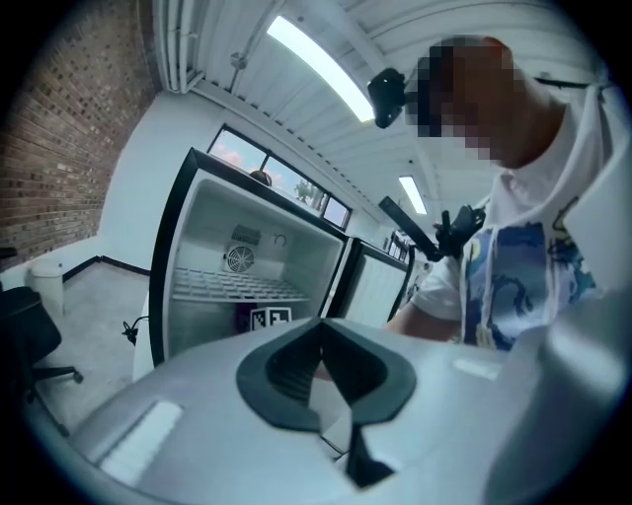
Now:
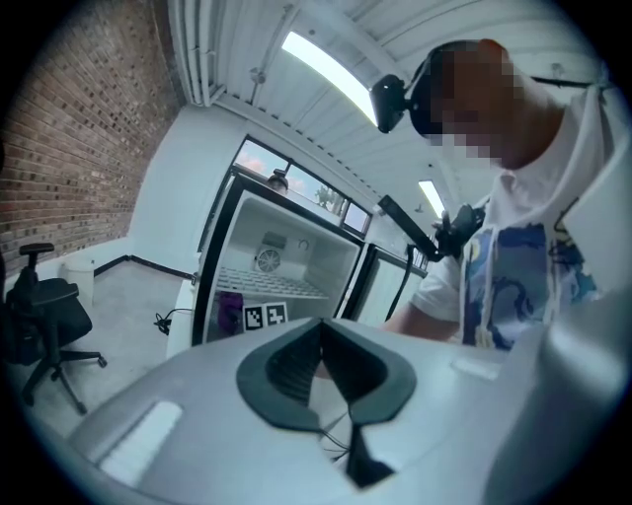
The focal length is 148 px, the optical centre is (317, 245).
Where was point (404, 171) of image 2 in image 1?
[384, 166]
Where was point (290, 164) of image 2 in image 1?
[269, 156]
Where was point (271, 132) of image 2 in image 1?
[249, 122]
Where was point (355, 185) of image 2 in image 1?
[335, 180]
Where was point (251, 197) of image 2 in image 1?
[211, 180]
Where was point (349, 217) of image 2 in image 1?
[328, 212]
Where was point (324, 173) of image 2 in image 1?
[303, 166]
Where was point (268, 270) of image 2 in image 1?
[239, 270]
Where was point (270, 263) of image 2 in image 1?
[241, 262]
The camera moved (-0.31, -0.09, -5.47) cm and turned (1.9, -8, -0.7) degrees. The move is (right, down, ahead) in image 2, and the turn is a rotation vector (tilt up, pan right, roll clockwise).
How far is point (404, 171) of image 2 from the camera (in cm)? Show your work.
Same point in image 1: (384, 166)
Lens distortion: too large to triangulate
Estimated depth ≈ 209.6 cm
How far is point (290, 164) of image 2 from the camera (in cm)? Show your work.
Same point in image 1: (269, 156)
Lens distortion: too large to triangulate
Estimated depth ≈ 254.7 cm
